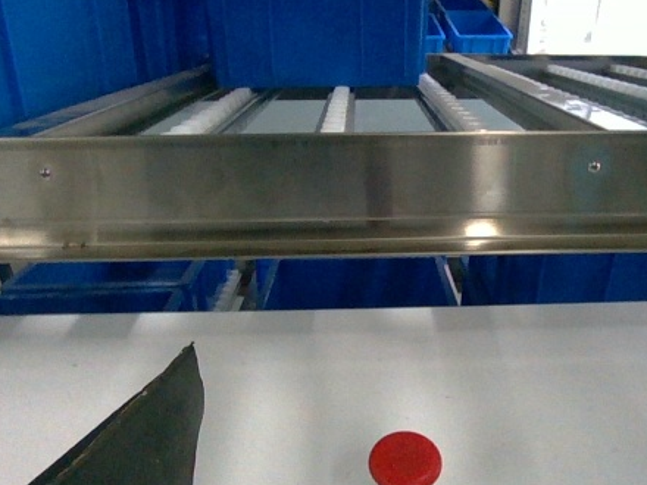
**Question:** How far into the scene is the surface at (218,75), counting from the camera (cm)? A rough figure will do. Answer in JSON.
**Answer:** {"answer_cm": 91}

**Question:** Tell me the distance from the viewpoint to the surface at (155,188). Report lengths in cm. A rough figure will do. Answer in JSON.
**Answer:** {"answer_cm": 44}

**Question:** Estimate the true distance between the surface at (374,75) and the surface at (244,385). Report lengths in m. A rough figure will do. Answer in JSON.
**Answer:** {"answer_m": 0.59}

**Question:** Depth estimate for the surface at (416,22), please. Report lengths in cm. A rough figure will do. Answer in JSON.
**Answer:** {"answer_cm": 87}

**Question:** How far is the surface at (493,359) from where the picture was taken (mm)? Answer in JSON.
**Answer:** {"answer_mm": 464}

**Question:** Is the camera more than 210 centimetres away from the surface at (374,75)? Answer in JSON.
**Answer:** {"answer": false}

